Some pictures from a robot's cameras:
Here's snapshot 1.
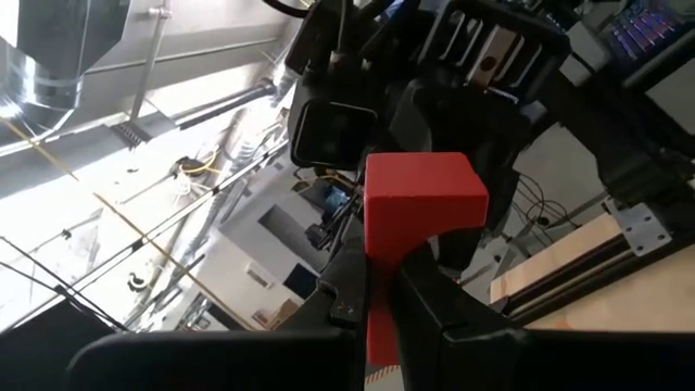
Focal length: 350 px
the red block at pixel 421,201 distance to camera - 0.1 m
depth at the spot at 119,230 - 3.6 m
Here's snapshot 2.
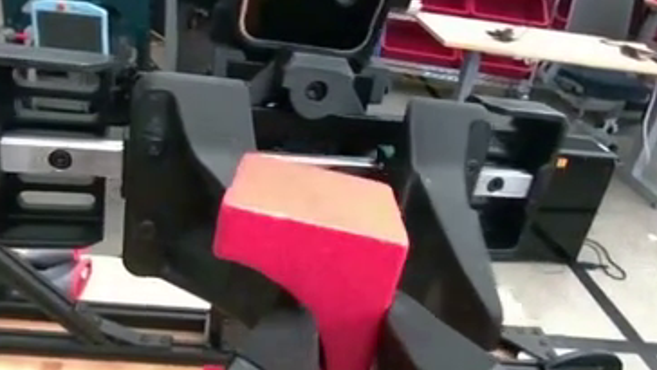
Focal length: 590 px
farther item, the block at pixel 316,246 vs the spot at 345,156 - the spot at 345,156
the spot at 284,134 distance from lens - 0.2 m
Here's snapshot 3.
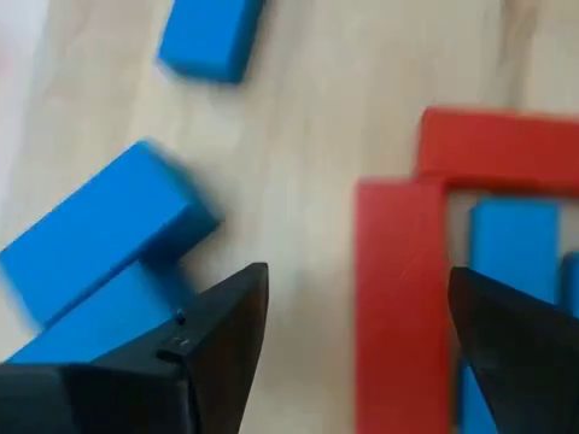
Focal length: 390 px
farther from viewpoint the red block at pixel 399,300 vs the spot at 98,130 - the spot at 98,130
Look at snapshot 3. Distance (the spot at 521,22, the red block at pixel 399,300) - 0.1 m
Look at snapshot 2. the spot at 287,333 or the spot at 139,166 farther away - the spot at 139,166
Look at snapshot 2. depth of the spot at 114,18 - 2.5 m
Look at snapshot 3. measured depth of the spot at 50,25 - 0.2 m
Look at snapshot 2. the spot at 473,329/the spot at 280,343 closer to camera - the spot at 280,343
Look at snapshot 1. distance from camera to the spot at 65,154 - 2.4 m
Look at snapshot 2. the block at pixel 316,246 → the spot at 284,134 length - 0.1 m
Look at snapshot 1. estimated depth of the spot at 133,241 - 3.9 m
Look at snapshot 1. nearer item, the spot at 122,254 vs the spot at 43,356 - the spot at 43,356
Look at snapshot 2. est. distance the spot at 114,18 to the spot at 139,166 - 2.6 m
